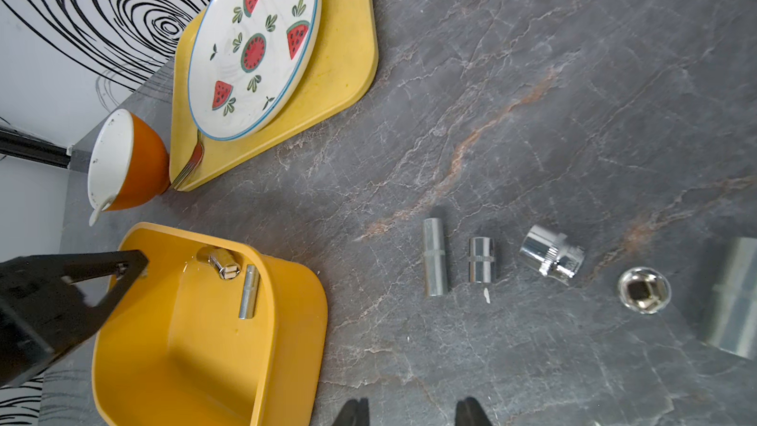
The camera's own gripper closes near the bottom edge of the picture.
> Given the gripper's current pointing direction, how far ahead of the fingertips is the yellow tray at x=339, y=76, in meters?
Roughly 0.250 meters.
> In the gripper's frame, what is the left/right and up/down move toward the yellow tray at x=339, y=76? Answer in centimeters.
6.6 centimeters to the left / 7.8 centimeters up.
